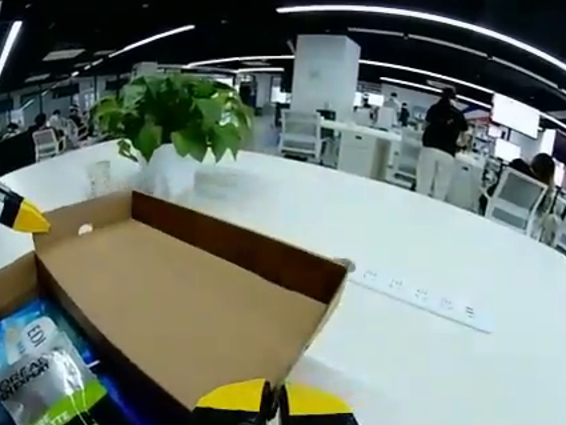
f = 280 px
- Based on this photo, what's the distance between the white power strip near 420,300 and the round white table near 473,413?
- ~18.7 cm.
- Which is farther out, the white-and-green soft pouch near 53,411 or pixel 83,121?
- Pixel 83,121.
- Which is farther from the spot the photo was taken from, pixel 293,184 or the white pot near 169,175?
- Pixel 293,184.
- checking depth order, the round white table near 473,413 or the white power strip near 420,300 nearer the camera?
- The round white table.
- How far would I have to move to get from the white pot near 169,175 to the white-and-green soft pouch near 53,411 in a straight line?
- ~56.5 cm.
